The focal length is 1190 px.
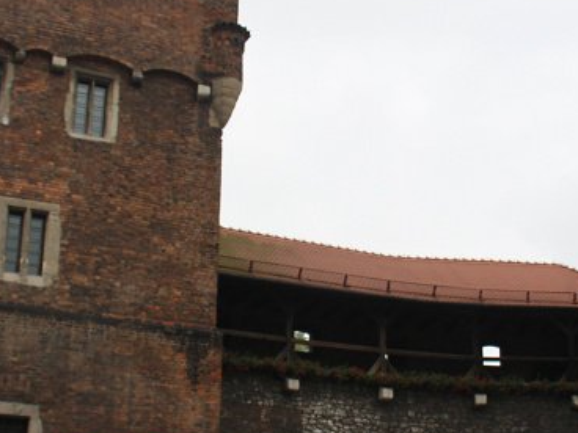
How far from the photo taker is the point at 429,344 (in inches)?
1117

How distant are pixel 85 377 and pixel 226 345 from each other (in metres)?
5.22

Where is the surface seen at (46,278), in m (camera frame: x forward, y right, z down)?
(21.72, -4.37, 1.13)

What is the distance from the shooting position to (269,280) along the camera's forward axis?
2511cm

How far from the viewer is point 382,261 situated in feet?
95.3

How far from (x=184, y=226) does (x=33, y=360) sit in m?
4.02

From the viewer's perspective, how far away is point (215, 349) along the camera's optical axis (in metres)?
22.4

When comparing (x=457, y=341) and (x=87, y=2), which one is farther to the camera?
(x=457, y=341)

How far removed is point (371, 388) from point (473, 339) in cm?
302

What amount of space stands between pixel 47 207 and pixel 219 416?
201 inches

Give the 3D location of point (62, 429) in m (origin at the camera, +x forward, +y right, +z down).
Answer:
(20.79, -3.94, 3.71)

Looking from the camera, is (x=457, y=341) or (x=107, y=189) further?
(x=457, y=341)

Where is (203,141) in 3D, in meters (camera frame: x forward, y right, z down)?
(24.02, -1.70, -1.48)

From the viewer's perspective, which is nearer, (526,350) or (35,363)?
(35,363)

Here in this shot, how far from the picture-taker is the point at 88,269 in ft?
72.4

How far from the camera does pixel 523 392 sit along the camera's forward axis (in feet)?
87.5

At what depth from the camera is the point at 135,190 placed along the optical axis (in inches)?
909

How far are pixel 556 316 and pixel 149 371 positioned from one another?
10.5 meters

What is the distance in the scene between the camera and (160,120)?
23848mm

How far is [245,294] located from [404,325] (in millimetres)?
4272

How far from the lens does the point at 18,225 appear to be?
22025 mm
